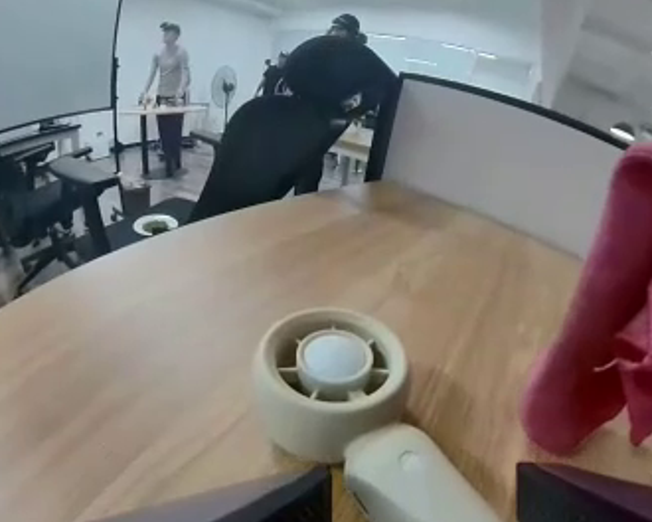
how far away is the spot at (406, 186) from the camera in this shot
I need it in cm.
68.1 cm
how far away is the spot at (415, 76) from the camera in this shot
I need it in cm.
61.9 cm
how far away is the spot at (417, 402) from the camera in this shot
I need it in cm.
15.9 cm
how far away is the spot at (467, 64) from the camera in this shot
I need it in cm.
433.8 cm
how far away is the spot at (441, 192) from the camera in this shot
I need it in cm.
64.9 cm
